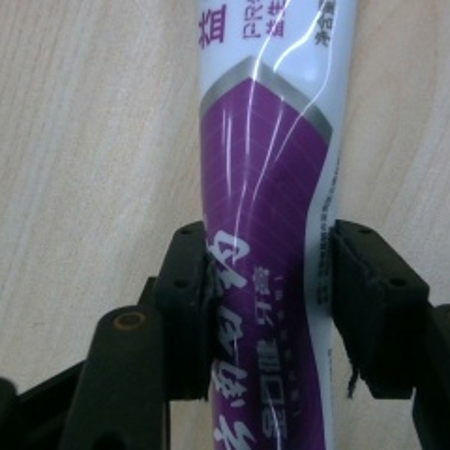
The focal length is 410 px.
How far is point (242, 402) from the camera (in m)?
0.075
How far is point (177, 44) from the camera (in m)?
0.102
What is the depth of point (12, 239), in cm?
11.0
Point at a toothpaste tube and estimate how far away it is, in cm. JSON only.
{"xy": [274, 44], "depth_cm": 7.4}
